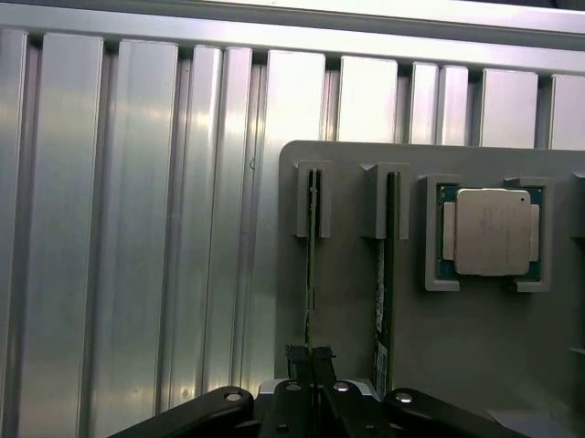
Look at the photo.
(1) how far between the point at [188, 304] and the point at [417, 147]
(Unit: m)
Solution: 0.148
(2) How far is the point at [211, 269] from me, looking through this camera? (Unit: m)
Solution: 0.193
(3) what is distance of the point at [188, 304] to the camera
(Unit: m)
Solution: 0.192
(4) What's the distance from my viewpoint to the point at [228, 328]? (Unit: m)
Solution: 0.192
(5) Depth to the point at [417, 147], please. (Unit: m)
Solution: 0.190
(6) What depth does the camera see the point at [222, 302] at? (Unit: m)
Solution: 0.192
